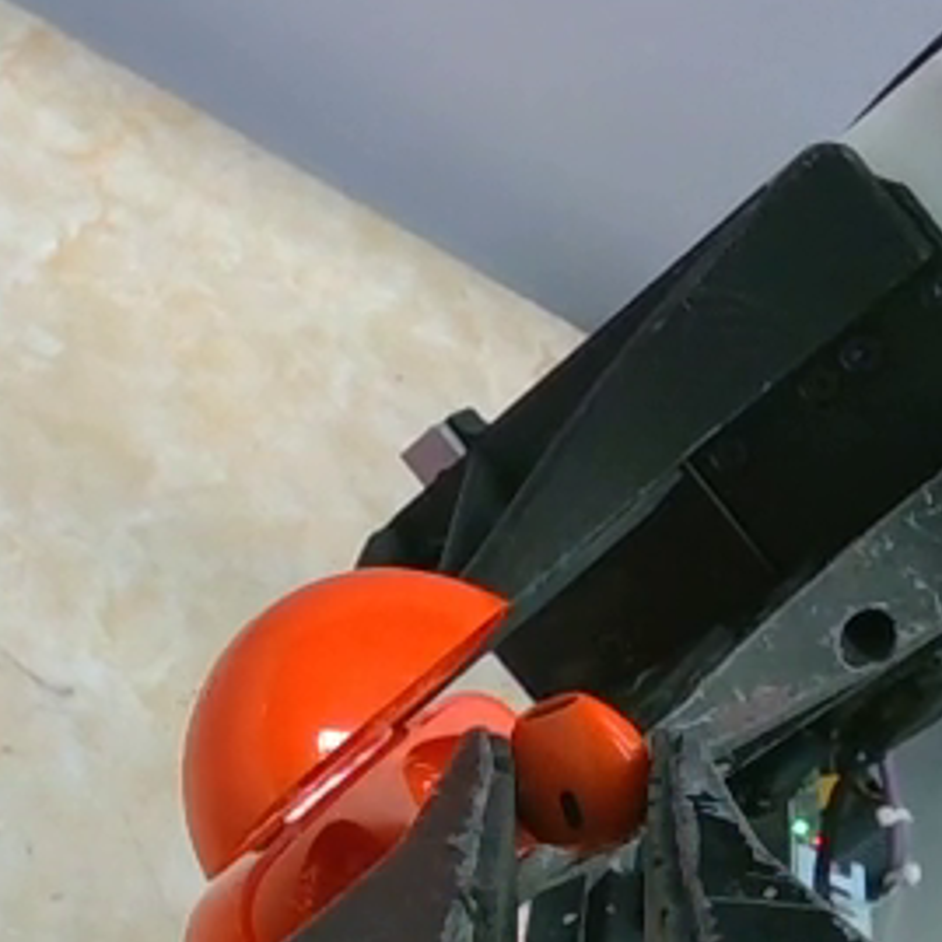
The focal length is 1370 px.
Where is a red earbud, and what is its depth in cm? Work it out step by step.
Location: (576, 761)
Edge pixels: (579, 695), (579, 852)
Apparent size = 852 − 695 = 157 px
Real size ≈ 1.6 cm
Depth = focal length × real size / apparent size = 1370 × 1.6 / 157 = 14.0 cm
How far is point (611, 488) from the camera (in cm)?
18.5
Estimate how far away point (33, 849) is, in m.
0.41
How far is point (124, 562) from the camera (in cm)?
49.1
